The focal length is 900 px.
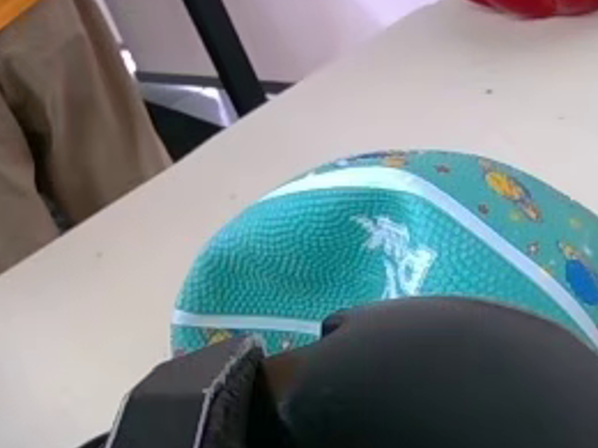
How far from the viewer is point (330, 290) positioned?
0.302 meters

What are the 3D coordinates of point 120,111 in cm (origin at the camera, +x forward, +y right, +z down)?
(126.9, -24.3, -15.4)

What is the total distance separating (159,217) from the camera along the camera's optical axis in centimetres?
70.9

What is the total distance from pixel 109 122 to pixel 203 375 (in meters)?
1.209

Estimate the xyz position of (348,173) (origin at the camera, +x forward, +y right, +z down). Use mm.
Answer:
(282, 16, -16)

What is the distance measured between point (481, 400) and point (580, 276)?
18.0 cm

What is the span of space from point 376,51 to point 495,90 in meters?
0.173

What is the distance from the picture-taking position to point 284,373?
0.088 m

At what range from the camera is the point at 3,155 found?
116.8cm

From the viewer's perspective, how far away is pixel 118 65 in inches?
49.97

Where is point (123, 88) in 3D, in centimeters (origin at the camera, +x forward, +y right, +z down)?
(127.7, -24.1, -18.6)

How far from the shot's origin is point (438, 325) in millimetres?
89

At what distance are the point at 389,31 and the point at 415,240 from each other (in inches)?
23.57

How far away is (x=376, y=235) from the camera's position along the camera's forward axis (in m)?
0.279

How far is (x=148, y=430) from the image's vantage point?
72 millimetres

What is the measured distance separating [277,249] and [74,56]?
95.9cm

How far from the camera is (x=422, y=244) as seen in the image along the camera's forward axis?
25.5 cm
